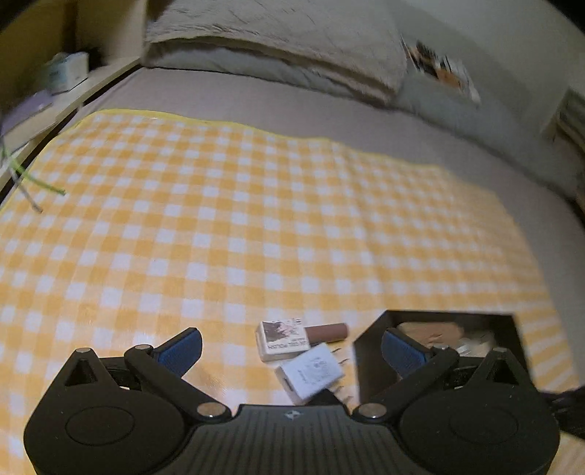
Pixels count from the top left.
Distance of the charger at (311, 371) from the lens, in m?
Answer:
About 0.210 m.
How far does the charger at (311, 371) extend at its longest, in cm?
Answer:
About 5.0 cm.
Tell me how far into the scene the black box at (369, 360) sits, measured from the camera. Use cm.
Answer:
About 22.0 cm.
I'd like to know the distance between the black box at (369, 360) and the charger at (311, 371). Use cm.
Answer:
About 5.3 cm.
